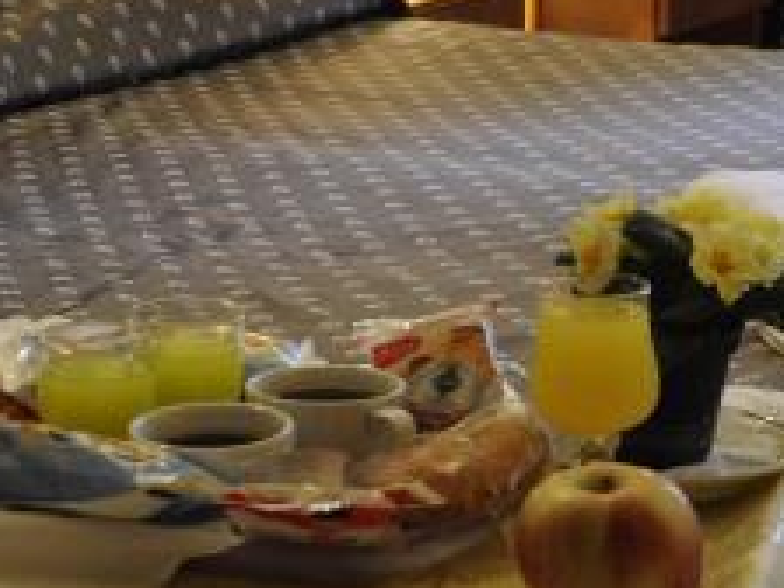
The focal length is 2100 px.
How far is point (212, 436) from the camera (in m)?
1.351
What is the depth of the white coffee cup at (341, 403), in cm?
136.4
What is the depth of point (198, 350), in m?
1.415
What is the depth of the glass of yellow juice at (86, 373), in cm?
139.2
